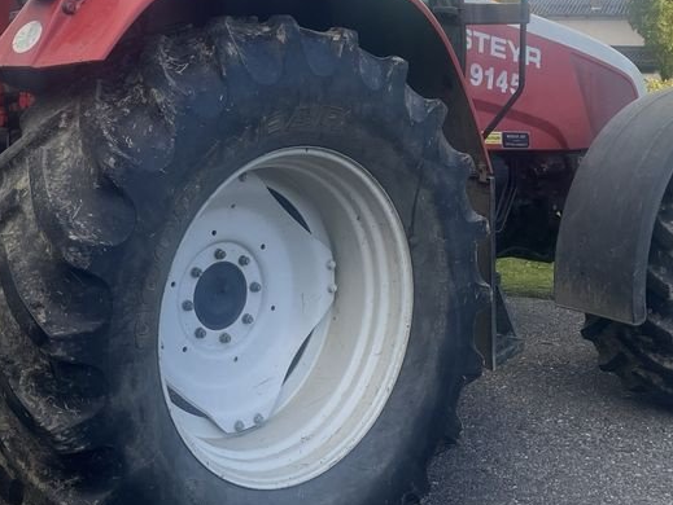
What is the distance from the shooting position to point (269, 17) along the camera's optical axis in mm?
3201

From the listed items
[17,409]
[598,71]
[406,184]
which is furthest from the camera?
[598,71]

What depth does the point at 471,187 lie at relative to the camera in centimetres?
416

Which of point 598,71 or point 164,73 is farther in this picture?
point 598,71

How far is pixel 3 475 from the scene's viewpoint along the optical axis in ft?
8.87

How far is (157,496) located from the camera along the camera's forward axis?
273 cm

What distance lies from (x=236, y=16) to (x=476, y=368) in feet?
4.28

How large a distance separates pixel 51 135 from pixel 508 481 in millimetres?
2113

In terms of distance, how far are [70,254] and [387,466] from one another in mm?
1233

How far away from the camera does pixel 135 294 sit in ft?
8.66

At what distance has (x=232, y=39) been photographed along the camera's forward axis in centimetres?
280

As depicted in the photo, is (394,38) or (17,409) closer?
(17,409)

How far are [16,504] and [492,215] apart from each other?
2.03 meters

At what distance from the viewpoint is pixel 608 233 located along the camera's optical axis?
4.31m

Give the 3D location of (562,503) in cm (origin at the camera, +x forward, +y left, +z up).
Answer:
(384, -71, -79)

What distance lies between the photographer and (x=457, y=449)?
428 cm

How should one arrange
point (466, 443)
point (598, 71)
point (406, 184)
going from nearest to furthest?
point (406, 184) → point (466, 443) → point (598, 71)

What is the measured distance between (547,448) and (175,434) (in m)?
1.92

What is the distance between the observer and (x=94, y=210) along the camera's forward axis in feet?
8.37

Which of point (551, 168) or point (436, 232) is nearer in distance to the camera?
point (436, 232)

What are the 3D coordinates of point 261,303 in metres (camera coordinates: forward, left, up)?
(3.41, 0.22, -0.15)

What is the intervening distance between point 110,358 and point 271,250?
908 millimetres

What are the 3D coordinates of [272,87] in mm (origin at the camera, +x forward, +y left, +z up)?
(2843, 159, 414)
